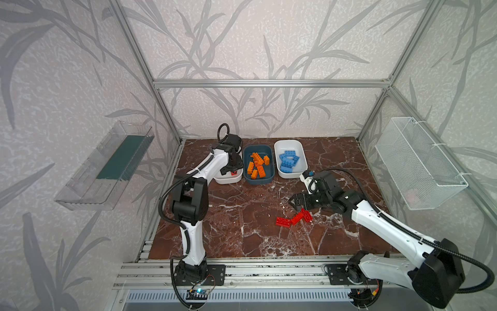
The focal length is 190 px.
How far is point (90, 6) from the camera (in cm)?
63.9
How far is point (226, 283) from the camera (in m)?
0.736
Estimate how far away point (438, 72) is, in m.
0.731
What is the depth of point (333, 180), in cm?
62.2
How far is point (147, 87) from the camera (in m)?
0.948
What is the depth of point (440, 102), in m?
0.722
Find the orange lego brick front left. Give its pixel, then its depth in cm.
(261, 171), 104.4 cm
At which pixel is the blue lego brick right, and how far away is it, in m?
(282, 156), 1.109 m
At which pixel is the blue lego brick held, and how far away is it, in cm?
(288, 153), 113.1 cm
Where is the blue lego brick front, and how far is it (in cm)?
(295, 158), 109.1 cm
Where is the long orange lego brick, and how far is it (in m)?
(256, 158), 1.084 m
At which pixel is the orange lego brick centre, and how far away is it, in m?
(253, 176), 1.025 m
